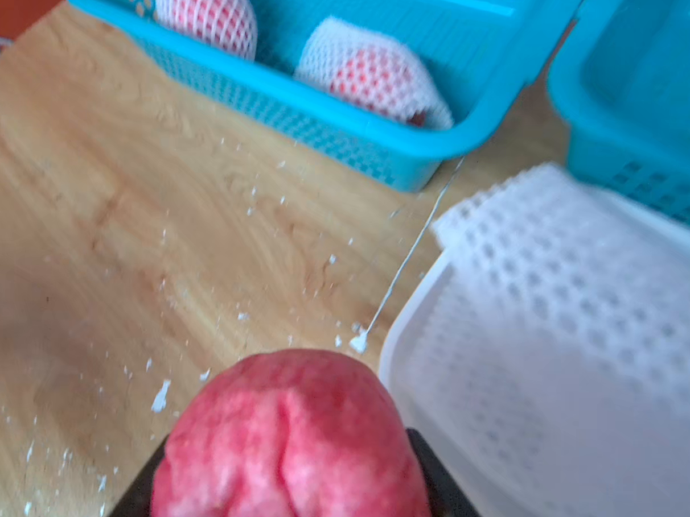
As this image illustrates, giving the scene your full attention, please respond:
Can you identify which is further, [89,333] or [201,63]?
[89,333]

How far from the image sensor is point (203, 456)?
0.067 metres

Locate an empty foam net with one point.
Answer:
(588, 314)

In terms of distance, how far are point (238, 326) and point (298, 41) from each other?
26.7 cm

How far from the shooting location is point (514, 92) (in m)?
0.193

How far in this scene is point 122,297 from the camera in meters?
0.285

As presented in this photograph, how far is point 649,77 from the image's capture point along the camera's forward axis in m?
0.309

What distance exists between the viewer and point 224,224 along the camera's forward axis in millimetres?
301

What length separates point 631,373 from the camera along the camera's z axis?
165 millimetres

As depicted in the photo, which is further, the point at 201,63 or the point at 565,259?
the point at 201,63

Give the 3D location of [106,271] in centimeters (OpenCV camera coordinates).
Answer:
(-19.9, 1.0, 29.4)

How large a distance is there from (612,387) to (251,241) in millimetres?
225

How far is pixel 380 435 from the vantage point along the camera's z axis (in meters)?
0.074

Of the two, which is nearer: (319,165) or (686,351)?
(686,351)

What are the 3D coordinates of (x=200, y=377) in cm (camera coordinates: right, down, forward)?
(-10.1, 7.6, 25.8)

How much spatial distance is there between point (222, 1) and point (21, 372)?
12.55 inches

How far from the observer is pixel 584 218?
0.175 meters

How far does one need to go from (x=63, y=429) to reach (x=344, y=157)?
27.3cm
